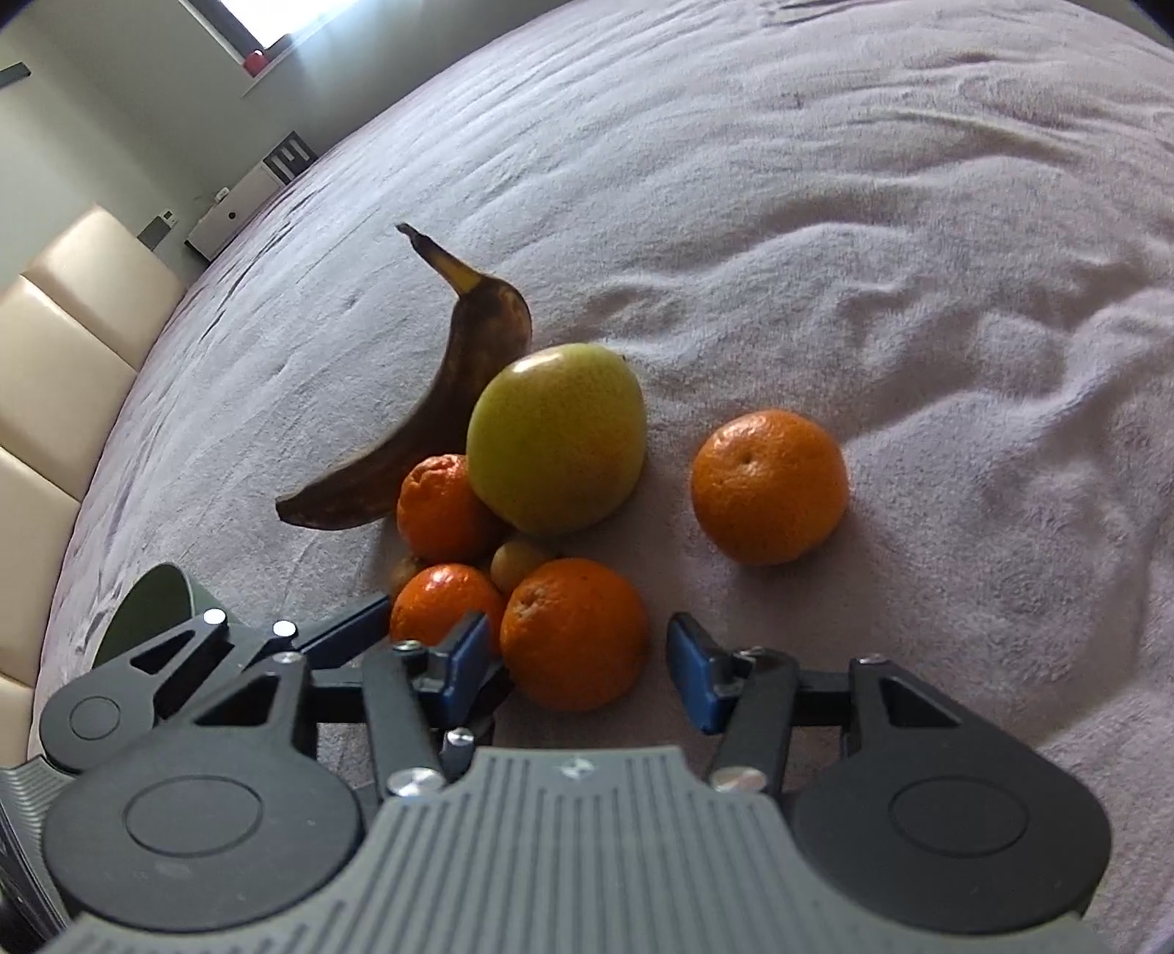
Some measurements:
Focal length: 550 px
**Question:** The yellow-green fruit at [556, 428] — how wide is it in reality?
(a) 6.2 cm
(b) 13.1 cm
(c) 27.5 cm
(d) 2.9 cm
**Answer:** a

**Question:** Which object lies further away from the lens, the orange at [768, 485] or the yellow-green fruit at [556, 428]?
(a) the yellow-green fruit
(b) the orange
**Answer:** a

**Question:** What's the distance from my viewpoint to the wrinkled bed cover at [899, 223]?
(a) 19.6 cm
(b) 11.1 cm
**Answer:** a

